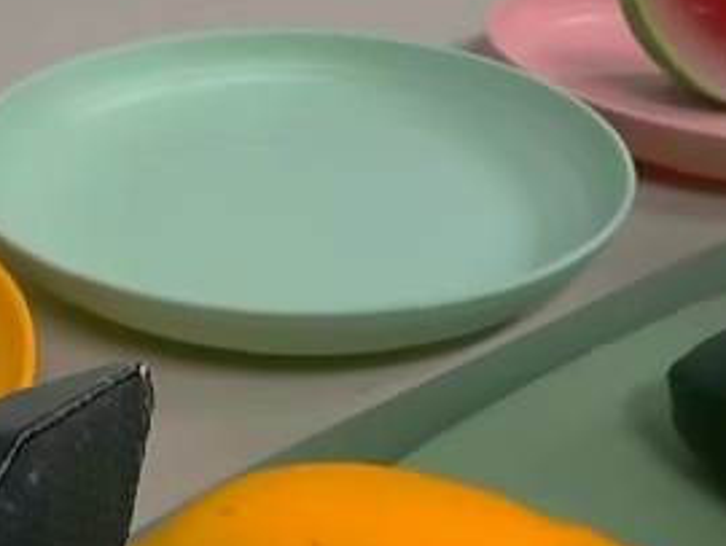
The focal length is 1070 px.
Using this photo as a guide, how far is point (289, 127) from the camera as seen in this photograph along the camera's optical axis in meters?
0.359

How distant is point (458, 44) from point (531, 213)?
16.0cm

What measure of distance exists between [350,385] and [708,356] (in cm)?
7.9

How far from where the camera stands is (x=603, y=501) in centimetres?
21.2

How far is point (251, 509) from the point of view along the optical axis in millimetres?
161

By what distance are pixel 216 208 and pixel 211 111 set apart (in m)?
0.066

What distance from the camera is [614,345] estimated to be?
0.257m

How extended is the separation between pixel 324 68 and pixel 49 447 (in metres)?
0.327

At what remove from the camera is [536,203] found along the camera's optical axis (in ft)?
1.033

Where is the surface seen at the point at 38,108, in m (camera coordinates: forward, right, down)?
(0.332, -0.099, -0.050)

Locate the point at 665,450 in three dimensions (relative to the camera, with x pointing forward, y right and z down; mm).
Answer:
(224, 65, 38)

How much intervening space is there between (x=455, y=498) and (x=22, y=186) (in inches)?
7.36

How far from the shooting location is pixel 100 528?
0.088m

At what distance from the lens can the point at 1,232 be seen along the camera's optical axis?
25.8 centimetres

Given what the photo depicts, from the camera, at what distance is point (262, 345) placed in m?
0.239

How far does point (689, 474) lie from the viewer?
8.61 inches

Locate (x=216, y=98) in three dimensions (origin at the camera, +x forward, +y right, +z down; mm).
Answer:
(372, -50, -60)
